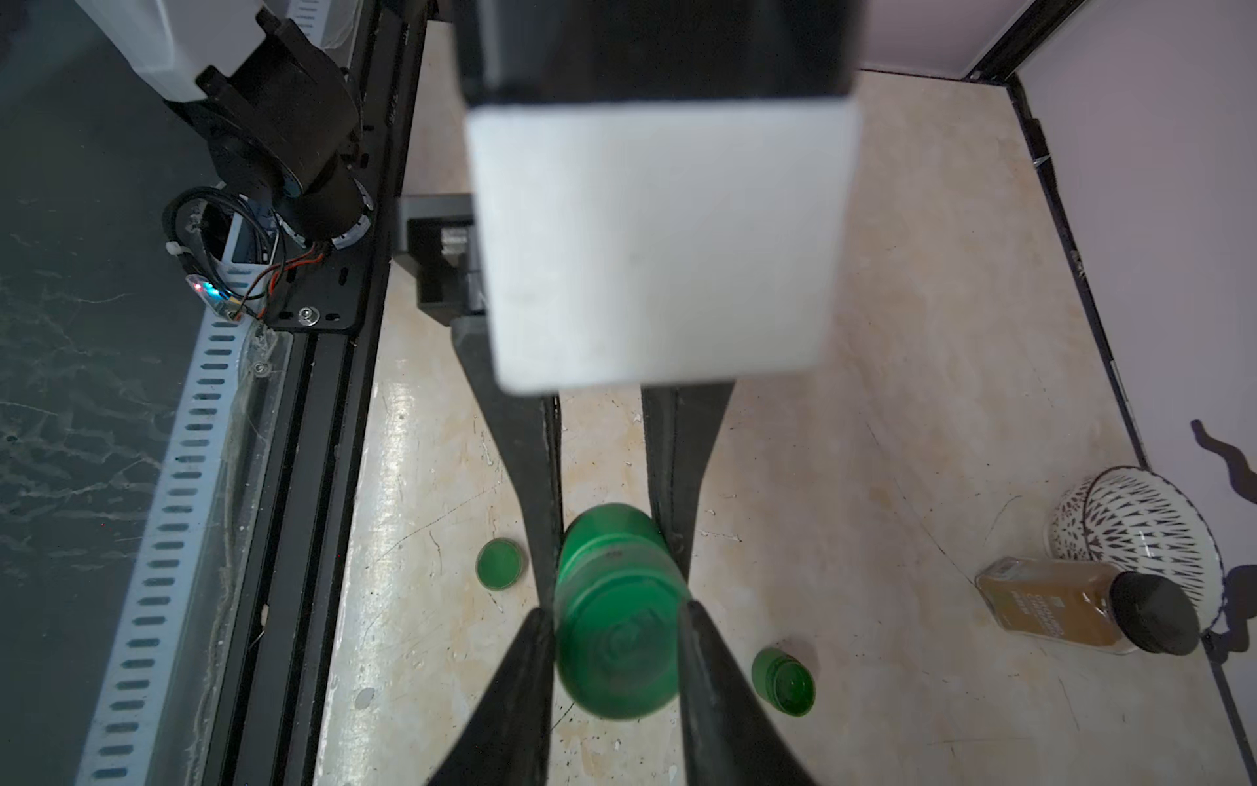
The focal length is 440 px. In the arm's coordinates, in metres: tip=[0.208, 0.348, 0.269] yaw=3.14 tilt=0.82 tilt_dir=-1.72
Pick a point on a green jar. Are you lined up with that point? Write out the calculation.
Green jar: pixel (622, 591)
Where the gripper would land if lowered straight down: (615, 629)
Error right in the image ≈ 0.001 m
Error up in the image ≈ 0.007 m
Image right, in the arm's axes = (cos(yaw), sin(yaw)) = (cos(3.14), sin(3.14)) = (-1.000, 0.002)
Image up, in the arm's axes = (-sin(yaw), cos(yaw)) = (-0.002, -1.000)
Move = error right * image right + error up * image up = 0.001 * (-1.000, 0.002) + 0.007 * (-0.002, -1.000) = (-0.001, -0.007) m
Target = tip + move = (0.208, 0.348) + (-0.001, -0.007) = (0.207, 0.341) m
Distance to move = sqrt((-0.001)^2 + (-0.007)^2) = 0.007 m
Lined up (within 0.02 m)? 0.007 < 0.02, so yes
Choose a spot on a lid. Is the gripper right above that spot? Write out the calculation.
Lid: pixel (499, 561)
Where the gripper would land if lowered straight down: (615, 629)
Error right in the image ≈ -0.046 m
Error up in the image ≈ 0.008 m
Image right, in the arm's axes = (cos(yaw), sin(yaw)) = (cos(3.14), sin(3.14)) = (-1.000, 0.002)
Image up, in the arm's axes = (-sin(yaw), cos(yaw)) = (-0.002, -1.000)
Move = error right * image right + error up * image up = -0.046 * (-1.000, 0.002) + 0.008 * (-0.002, -1.000) = (0.046, -0.008) m
Target = tip + move = (0.208, 0.348) + (0.046, -0.008) = (0.254, 0.340) m
Distance to move = sqrt(0.046^2 + (-0.008)^2) = 0.047 m
Lined up (within 0.02 m)? 0.047 >= 0.02, so no
